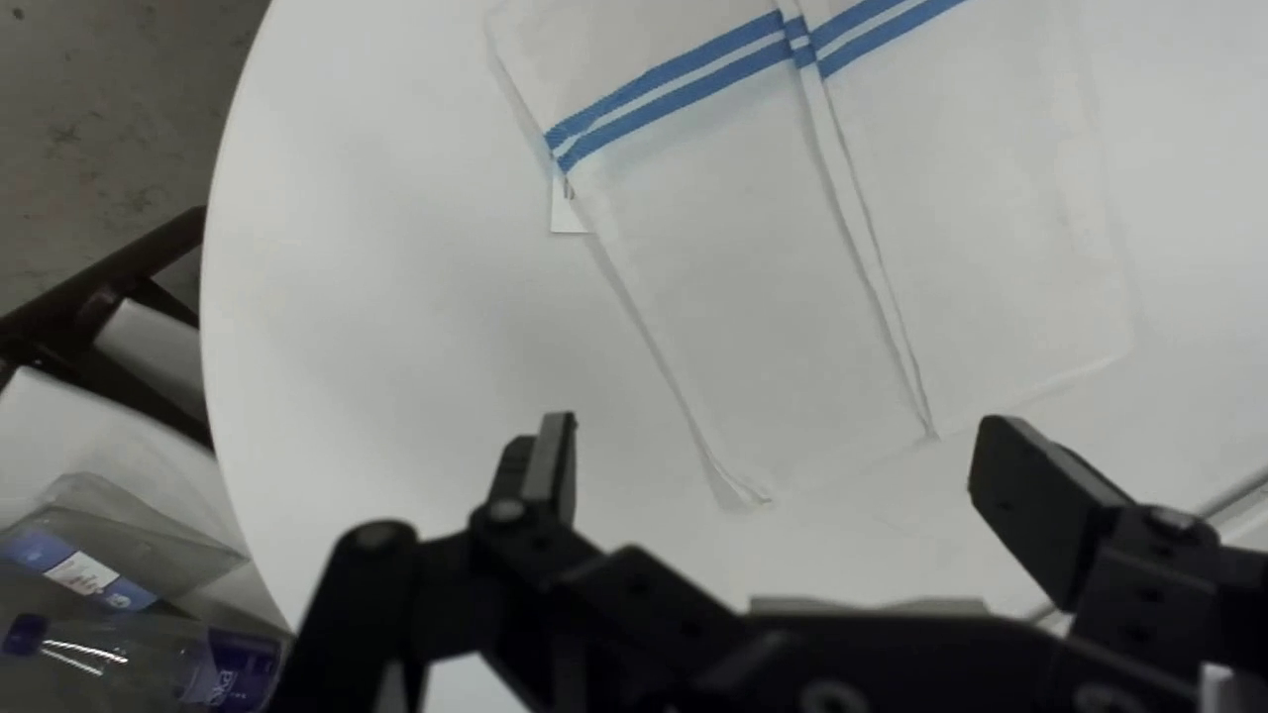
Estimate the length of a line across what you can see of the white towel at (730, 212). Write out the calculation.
True size ≈ 12.6 cm
Endpoints: (617, 272), (820, 165)
Size in the image = √((820 - 617)² + (272 - 165)²) = 229 px
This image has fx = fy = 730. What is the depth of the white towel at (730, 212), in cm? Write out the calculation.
Depth = focal length · true size / size in the image = 730 · 12.6 / 229 = 40.2 cm
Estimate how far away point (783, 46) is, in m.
0.365
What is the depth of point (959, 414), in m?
0.457
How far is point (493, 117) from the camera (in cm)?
37.9
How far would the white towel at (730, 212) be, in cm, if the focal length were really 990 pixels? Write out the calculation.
Depth = focal length · true size / size in the image = 990 · 12.6 / 229 = 54.5 cm
